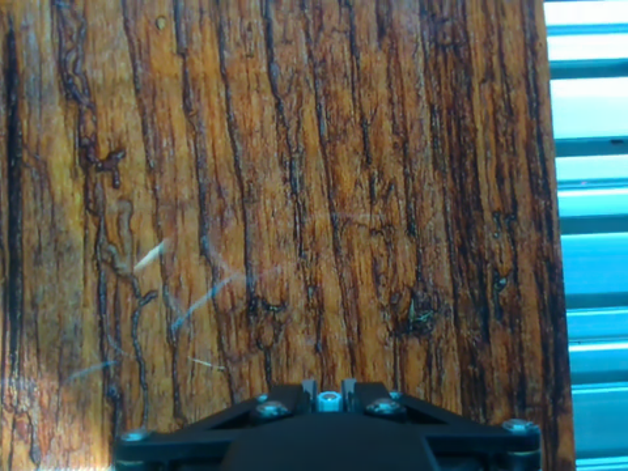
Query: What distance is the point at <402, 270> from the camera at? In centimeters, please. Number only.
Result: 29.6
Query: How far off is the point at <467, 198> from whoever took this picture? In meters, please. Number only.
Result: 0.295
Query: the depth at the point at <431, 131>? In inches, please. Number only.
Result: 11.6
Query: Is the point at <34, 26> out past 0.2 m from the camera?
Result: yes
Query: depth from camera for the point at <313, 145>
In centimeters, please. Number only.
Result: 29.6
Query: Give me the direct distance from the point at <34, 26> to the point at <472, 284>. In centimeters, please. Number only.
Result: 25.1
